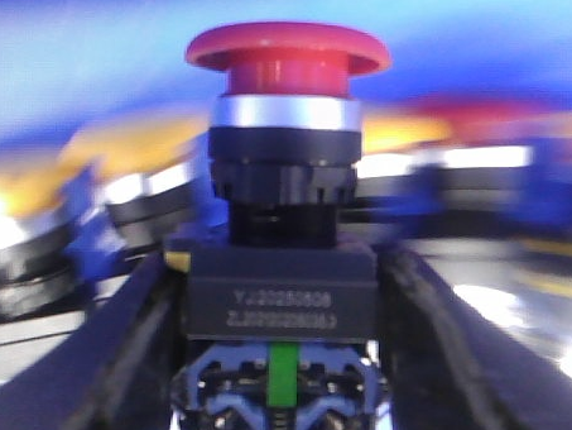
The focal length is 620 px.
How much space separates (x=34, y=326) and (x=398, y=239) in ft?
0.320

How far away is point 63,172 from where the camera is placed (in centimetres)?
16.0

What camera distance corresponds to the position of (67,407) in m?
0.067

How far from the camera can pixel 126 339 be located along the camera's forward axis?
0.273ft

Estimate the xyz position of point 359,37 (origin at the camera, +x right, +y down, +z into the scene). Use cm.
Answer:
(1.2, -2.9, 9.9)

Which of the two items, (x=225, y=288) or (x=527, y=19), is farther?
(x=527, y=19)

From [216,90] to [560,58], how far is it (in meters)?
0.108

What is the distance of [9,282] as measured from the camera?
0.160 meters

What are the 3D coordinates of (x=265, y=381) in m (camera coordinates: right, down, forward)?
(-0.003, 0.026, 0.102)

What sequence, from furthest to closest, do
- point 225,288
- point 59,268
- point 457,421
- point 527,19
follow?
point 527,19 → point 59,268 → point 225,288 → point 457,421

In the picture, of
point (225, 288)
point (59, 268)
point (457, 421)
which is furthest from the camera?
point (59, 268)

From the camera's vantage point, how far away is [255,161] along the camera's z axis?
100 mm

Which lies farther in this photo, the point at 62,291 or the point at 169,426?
the point at 62,291

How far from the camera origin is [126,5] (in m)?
0.176

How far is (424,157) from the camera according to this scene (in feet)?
0.545

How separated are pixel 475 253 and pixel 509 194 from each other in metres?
0.018

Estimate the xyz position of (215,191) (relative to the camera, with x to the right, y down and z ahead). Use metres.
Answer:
(-0.012, -0.004, 0.108)

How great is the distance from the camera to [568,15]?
0.189 metres

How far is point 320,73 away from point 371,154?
6.8 centimetres

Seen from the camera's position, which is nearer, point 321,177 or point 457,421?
point 457,421

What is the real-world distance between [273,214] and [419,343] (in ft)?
0.099

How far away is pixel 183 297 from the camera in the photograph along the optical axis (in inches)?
4.14

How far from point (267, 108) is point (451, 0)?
11.2 centimetres
